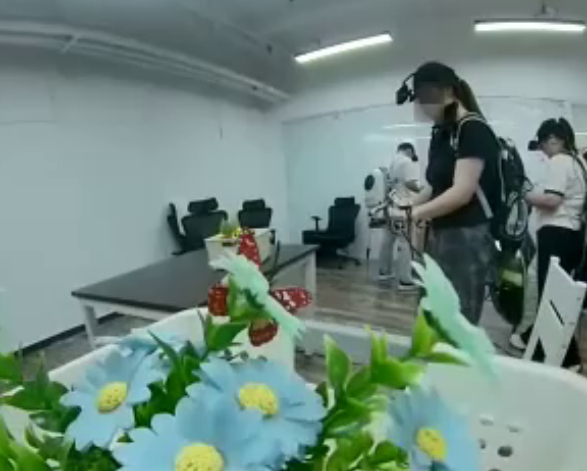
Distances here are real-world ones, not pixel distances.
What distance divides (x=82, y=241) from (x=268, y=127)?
372.2 cm

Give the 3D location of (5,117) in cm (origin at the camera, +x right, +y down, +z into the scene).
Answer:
(-234.5, -122.2, 195.5)

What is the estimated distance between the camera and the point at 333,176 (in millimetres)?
5276

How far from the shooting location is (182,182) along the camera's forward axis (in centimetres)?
372.9

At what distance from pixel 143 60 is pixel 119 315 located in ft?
8.922

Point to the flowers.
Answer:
(198, 467)

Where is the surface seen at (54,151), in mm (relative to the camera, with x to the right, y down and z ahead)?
(-2126, -919, 2353)

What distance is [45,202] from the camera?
2.265 meters

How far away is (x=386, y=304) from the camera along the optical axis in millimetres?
3076

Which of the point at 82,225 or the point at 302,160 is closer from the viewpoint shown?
the point at 82,225

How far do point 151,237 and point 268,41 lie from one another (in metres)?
2.756

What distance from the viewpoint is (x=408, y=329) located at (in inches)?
99.15

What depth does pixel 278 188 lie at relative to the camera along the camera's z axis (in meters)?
5.617

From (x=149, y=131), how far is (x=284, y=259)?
272.2 centimetres

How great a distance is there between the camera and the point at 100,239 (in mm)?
2733

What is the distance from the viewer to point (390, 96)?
476.7cm

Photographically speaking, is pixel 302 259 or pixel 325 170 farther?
pixel 325 170
